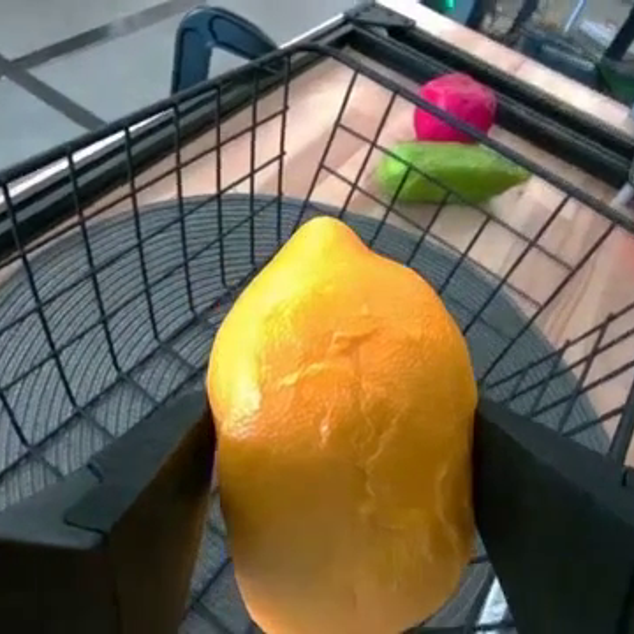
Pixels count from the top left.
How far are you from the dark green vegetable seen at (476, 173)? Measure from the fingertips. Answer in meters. Roughly 0.380 meters
